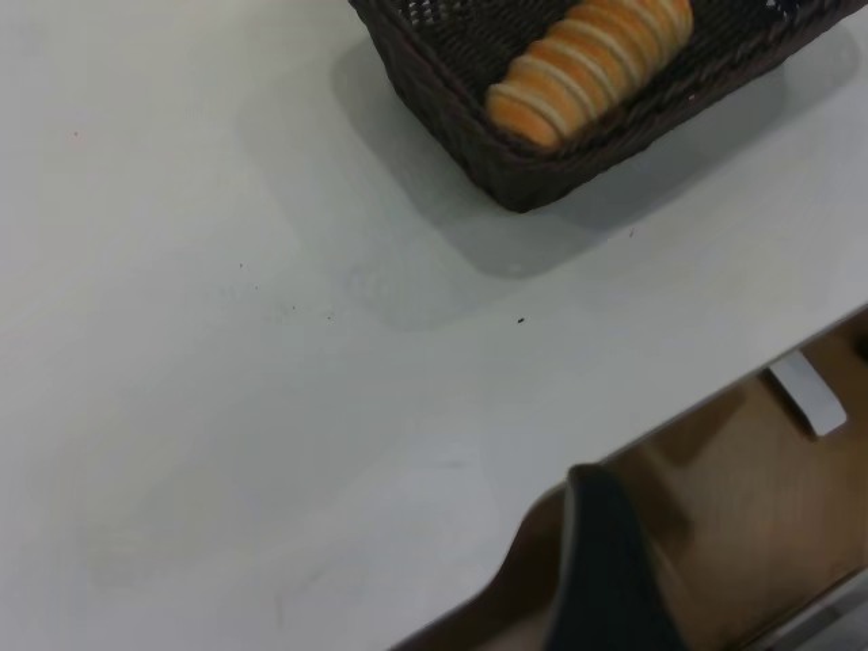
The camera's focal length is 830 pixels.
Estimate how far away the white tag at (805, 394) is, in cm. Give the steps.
Real size ≈ 6.8 cm
Edge pixels: (794, 403), (824, 381)
Size in the image = √((824 - 794)² + (403 - 381)²) = 37 px
Distance from the camera = focal length × real size / size in the image = 830 × 6.8 / 37 = 152.5 cm
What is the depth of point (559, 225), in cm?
48.9
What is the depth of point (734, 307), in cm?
47.0
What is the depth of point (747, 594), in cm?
131.8
